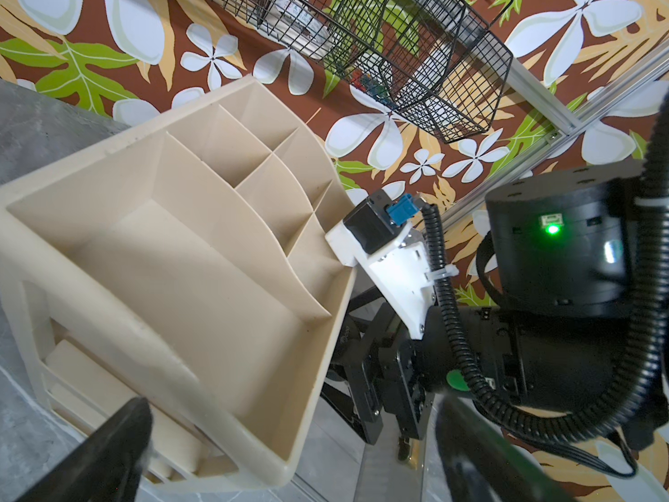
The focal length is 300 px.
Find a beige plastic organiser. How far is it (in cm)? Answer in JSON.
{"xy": [174, 283], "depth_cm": 17.8}
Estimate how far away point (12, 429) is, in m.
0.28
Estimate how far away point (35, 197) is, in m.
0.11
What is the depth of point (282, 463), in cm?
13.3
